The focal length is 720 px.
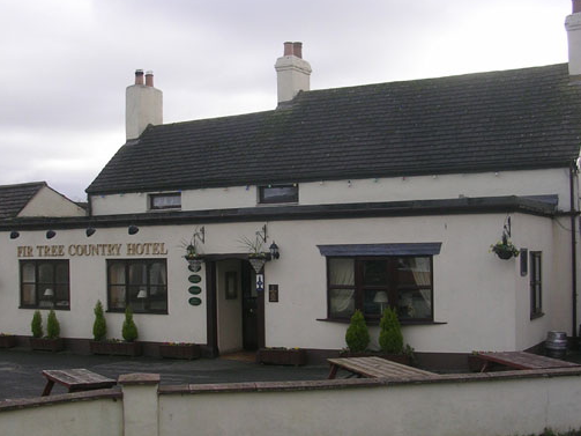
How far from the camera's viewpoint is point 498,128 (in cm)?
1798

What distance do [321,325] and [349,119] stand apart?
24.6 feet

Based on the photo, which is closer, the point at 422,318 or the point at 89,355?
the point at 422,318

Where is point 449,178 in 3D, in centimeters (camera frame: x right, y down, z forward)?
(382, -94, 1753)

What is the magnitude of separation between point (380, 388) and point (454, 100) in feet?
41.8

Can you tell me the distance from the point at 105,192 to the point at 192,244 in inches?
288

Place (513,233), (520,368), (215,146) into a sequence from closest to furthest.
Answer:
1. (520,368)
2. (513,233)
3. (215,146)

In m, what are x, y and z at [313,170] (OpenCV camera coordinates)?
(0.60, -1.24, 19.08)

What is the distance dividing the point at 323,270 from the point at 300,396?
269 inches

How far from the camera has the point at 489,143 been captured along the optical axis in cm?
1765

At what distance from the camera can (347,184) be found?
18.6m

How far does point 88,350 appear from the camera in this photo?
17.6m

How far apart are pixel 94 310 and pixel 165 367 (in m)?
3.26

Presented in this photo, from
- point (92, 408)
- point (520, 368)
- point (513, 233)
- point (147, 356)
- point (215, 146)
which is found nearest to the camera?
point (92, 408)

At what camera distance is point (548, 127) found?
17.4 metres

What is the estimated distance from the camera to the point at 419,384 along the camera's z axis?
8.60 metres

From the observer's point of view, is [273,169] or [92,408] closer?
[92,408]

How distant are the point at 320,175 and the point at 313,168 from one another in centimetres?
43

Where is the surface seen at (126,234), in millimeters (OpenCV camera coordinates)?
(-3906, 385, 17175)

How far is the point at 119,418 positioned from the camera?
8157 millimetres

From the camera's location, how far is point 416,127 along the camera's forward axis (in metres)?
19.1

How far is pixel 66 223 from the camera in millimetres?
17831

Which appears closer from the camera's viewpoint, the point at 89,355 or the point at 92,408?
the point at 92,408
